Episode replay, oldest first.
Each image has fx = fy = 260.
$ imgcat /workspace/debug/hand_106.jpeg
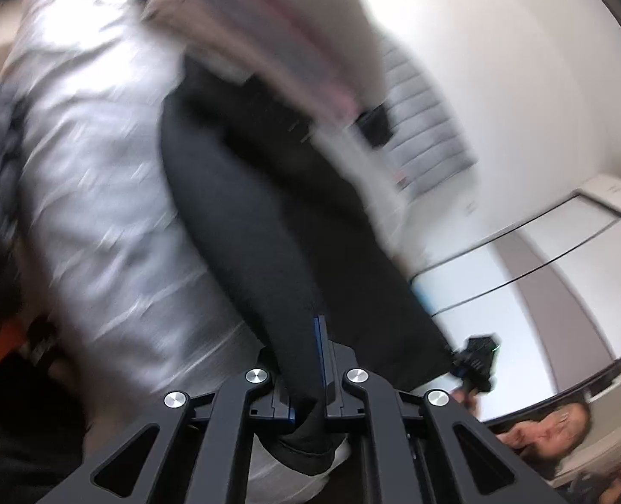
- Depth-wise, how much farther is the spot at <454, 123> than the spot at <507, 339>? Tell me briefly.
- Something like 0.74 metres.
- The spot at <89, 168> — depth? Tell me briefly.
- It's 0.20 metres away.
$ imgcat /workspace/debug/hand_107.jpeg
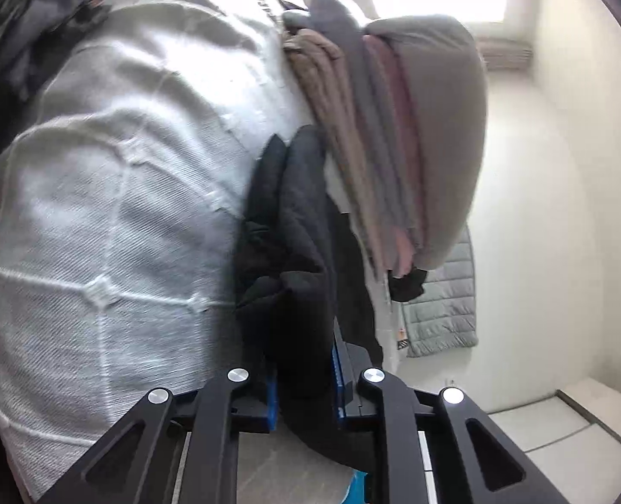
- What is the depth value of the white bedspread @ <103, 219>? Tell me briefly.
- Maybe 0.10 metres.
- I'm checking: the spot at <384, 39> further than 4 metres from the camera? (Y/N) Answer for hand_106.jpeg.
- N.
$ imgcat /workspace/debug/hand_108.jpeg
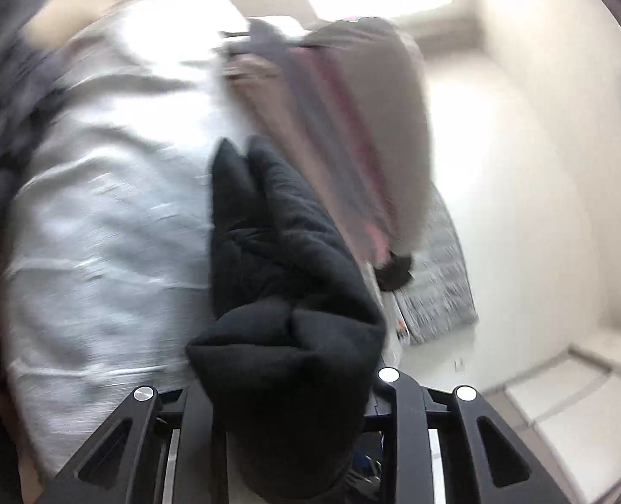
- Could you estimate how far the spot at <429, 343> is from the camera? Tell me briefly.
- 2.08 metres from the camera.
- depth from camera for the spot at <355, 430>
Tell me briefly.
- Depth: 0.06 metres.
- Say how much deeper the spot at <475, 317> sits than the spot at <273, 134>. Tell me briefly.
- It's 1.23 metres deeper.
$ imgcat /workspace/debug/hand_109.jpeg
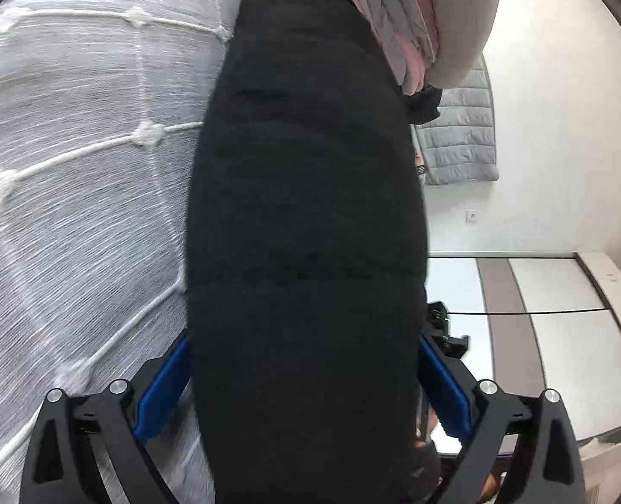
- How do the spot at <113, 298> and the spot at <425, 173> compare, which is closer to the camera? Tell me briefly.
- The spot at <113, 298> is the nearer one.
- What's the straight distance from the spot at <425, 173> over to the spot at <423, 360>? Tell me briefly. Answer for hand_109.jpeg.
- My estimate is 2.00 metres.
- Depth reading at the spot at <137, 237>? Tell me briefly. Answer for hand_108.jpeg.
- The camera is 0.19 metres from the spot at <137, 237>.
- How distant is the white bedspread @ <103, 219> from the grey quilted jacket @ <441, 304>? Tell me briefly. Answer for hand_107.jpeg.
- That's roughly 2.25 metres.
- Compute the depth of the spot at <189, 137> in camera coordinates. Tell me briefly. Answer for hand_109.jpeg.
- It's roughly 0.12 metres from the lens.
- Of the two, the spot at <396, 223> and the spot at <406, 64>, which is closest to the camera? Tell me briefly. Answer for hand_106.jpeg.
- The spot at <396, 223>, by the look of it.
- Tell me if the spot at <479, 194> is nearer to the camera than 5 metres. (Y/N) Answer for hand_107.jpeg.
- Y.
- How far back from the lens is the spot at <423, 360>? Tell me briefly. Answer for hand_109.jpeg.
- Roughly 0.09 metres.
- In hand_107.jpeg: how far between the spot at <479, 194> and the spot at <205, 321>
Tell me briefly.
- The distance is about 2.59 metres.
